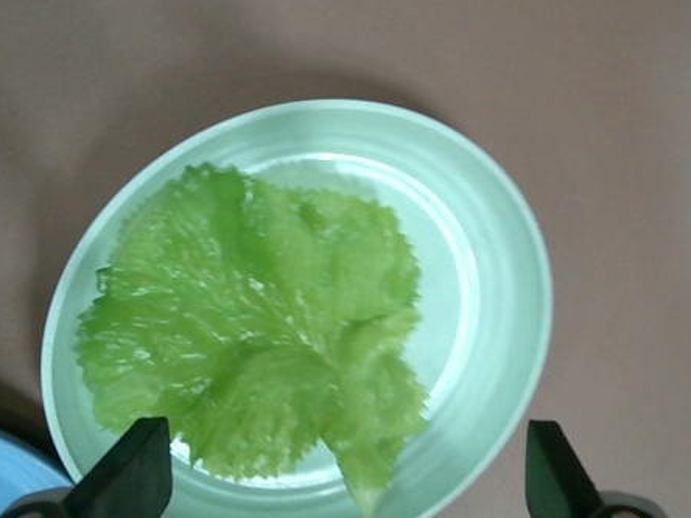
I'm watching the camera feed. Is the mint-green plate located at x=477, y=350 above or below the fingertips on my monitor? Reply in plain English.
In the shot, the mint-green plate located at x=477, y=350 is above the fingertips.
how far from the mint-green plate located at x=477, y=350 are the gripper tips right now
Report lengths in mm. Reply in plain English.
Measured from the fingertips, the mint-green plate located at x=477, y=350 is 123 millimeters away.
